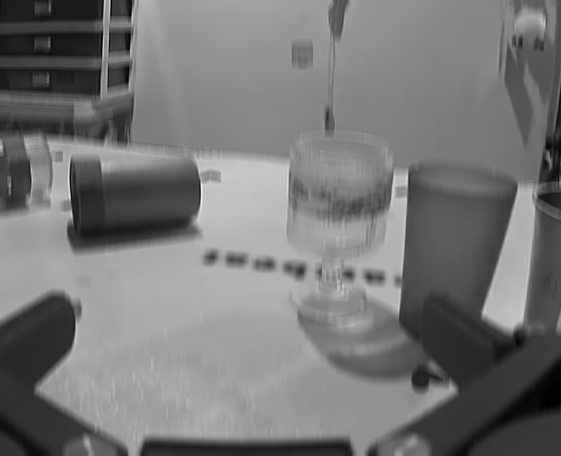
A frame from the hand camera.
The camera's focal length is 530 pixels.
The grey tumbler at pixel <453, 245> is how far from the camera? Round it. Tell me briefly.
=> About 33 cm from the camera.
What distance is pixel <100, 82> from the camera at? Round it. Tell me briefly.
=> Roughly 122 cm from the viewpoint.
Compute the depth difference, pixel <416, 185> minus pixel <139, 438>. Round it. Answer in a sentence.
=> Pixel <416, 185> sits 8 cm further back.
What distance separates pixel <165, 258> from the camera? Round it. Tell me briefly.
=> 46 cm.
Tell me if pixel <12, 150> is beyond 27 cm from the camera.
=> yes
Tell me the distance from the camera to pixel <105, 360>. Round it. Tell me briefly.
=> Depth: 32 cm.
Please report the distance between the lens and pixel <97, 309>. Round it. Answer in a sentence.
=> Pixel <97, 309> sits about 37 cm away.
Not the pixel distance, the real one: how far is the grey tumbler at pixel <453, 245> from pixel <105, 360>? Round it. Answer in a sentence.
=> They're about 23 cm apart.
